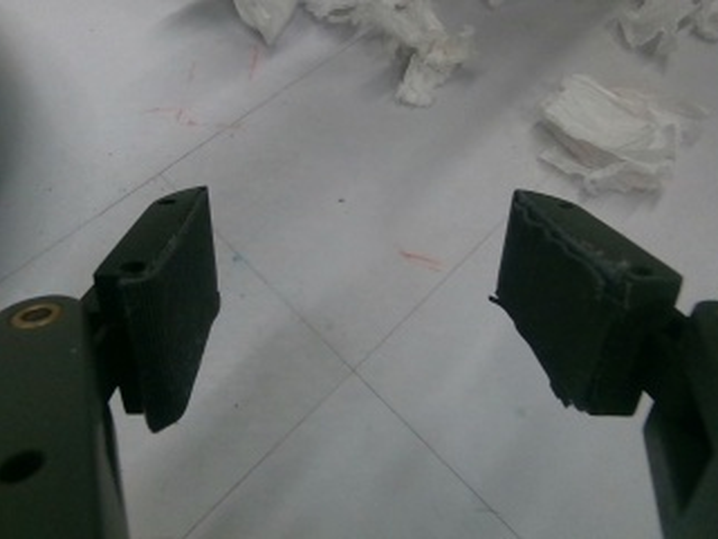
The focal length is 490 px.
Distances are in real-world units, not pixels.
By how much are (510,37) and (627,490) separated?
0.557ft

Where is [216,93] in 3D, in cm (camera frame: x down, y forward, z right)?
(-6.6, 17.9, -5.3)

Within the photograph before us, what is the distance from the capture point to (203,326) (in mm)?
99

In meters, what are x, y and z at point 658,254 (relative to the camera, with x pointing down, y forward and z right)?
(-0.005, 0.165, 0.098)

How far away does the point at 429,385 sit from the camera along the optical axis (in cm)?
14.0

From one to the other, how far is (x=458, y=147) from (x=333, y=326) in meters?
0.081

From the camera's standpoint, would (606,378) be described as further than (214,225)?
No

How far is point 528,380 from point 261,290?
83 millimetres

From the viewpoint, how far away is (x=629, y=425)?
0.460 feet

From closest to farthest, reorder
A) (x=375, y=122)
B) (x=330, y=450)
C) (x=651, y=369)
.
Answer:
(x=651, y=369) < (x=330, y=450) < (x=375, y=122)

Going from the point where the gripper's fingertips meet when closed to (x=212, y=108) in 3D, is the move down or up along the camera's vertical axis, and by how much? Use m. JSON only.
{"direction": "up", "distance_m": 0.054}

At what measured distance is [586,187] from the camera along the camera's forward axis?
17.4cm

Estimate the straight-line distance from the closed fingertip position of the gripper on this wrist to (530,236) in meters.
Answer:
0.037

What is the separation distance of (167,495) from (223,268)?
65 millimetres

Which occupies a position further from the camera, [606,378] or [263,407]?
[263,407]

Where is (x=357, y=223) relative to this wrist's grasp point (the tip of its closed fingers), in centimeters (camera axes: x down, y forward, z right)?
(-1.1, 5.3, 0.1)

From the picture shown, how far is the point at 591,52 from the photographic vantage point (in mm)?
203

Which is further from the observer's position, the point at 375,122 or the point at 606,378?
the point at 375,122

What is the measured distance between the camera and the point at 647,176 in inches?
6.84

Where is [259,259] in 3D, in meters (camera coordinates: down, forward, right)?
(-0.003, 0.152, -0.032)

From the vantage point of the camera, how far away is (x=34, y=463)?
5.0 cm

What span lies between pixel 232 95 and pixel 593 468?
0.552 feet

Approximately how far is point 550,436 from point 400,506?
0.046 m

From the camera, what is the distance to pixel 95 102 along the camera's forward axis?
0.173 meters

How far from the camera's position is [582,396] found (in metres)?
0.087

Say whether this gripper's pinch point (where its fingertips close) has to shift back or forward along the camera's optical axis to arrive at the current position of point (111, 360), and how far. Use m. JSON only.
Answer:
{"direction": "back", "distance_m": 0.032}

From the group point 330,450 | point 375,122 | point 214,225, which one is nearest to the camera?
point 330,450
